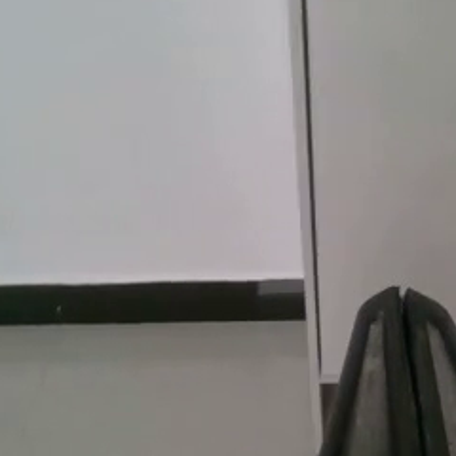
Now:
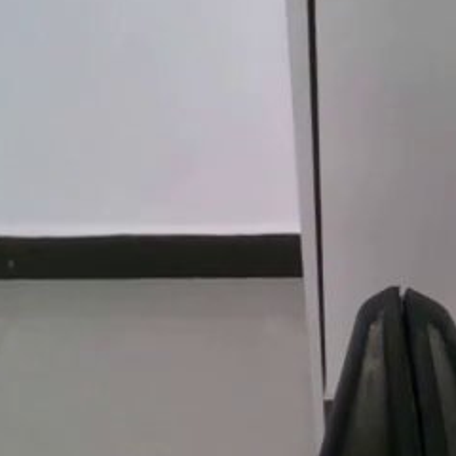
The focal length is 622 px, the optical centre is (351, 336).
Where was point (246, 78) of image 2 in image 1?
[258, 151]
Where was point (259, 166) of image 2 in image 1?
[267, 221]
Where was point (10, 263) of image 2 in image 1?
[59, 308]
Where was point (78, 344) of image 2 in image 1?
[114, 371]
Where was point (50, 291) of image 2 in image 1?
[90, 332]
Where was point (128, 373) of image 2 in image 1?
[155, 391]
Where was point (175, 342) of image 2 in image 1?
[195, 368]
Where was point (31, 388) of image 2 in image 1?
[73, 404]
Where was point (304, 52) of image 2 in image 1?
[304, 91]
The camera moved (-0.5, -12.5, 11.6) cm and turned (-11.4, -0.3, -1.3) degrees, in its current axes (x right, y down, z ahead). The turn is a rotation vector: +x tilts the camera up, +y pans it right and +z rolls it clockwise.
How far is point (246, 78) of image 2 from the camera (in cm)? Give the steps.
Same point in image 1: (258, 151)
Lens distortion: small
With the camera's turn undone = (258, 151) rotated by (11.4, 0.3, 1.3) degrees = (260, 4)
Parallax in y = 4 - 78 = -74 px
Pixels from centre = 4 - 336 = -332 px
Depth = (focal length * move down - pixels from centre * move ahead) / parallax = (622 * (-12.5) - (-332) * 11.6) / (-74) = (-7775 - (-3851.2)) / (-74) = -3923.8 / (-74) = 53.0 cm
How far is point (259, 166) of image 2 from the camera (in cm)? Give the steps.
Same point in image 1: (267, 221)
Lens distortion: small
With the camera's turn undone = (267, 221) rotated by (11.4, 0.3, 1.3) degrees = (270, 84)
Parallax in y = 84 - 166 = -82 px
Pixels from centre = 84 - 336 = -252 px
Depth = (focal length * move down - pixels from centre * move ahead) / parallax = (622 * (-12.5) - (-252) * 11.6) / (-82) = (-7775 - (-2923.2)) / (-82) = -4851.8 / (-82) = 59.2 cm
